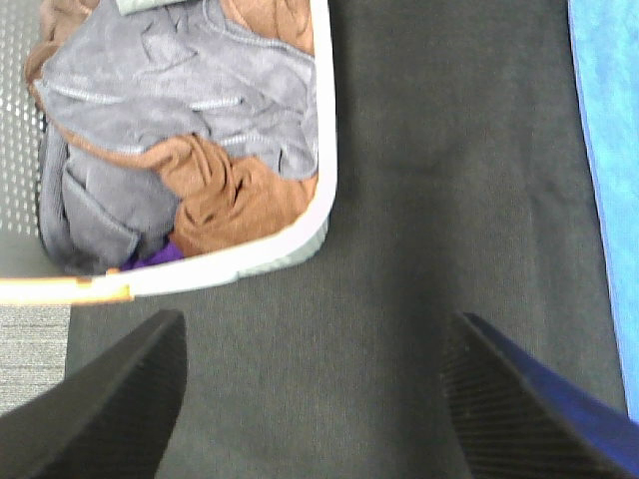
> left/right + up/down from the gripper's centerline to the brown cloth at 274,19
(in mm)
Left 33 millimetres, then up 81 millimetres.
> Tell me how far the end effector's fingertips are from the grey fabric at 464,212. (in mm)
About 358 millimetres.
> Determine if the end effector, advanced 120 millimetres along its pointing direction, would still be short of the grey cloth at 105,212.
Yes.
